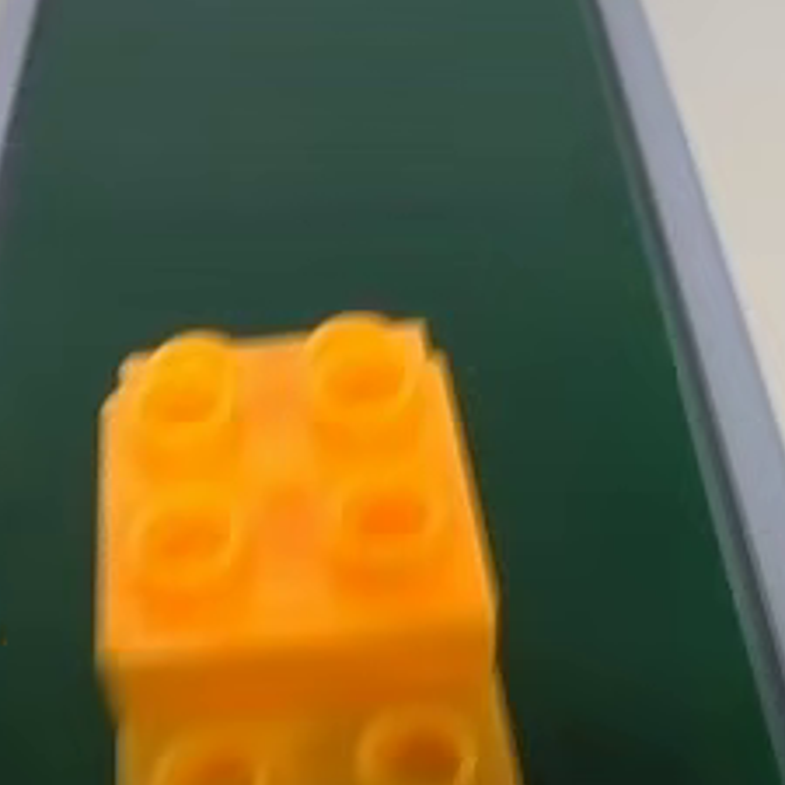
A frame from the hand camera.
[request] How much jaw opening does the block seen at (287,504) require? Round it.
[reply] 3 cm.
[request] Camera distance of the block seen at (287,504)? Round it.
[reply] 11 cm.
